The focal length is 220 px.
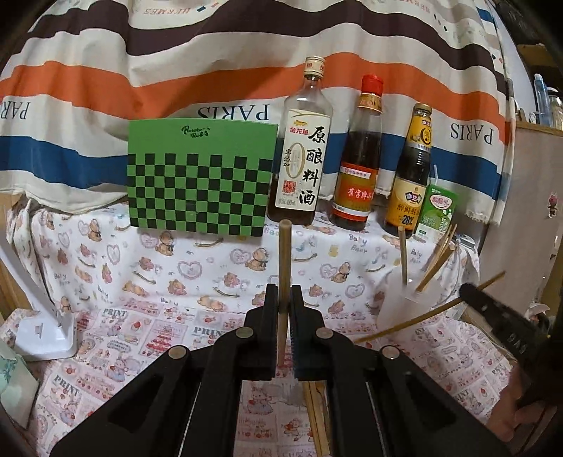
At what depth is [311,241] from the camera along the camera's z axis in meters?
0.29

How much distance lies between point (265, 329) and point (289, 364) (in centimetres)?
20.9

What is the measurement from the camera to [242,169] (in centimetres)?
22.1

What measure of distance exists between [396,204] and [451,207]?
0.13 metres

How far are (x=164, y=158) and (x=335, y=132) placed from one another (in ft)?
0.79

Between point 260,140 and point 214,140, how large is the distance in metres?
0.05

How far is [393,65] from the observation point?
0.821 ft

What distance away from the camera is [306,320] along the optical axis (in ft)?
0.30

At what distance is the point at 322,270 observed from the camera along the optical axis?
0.32 meters

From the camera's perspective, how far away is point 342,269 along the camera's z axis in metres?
0.32

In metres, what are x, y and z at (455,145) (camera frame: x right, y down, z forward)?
(0.371, -0.188, 0.314)

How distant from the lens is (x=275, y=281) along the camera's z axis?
0.31 meters

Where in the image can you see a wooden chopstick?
(283, 260)

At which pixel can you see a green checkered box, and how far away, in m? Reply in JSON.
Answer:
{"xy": [201, 179], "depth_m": 0.219}

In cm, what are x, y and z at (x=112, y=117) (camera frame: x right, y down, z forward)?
(-24.5, -17.1, 20.8)

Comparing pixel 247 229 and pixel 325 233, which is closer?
pixel 247 229

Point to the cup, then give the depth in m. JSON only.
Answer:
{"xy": [405, 302], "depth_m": 0.269}

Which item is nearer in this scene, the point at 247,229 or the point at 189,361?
the point at 189,361

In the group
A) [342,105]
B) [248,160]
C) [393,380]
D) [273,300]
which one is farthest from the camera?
[342,105]

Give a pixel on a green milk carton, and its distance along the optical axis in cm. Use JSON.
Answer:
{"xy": [438, 214], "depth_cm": 33.2}

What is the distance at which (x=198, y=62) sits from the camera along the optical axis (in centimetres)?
20.9
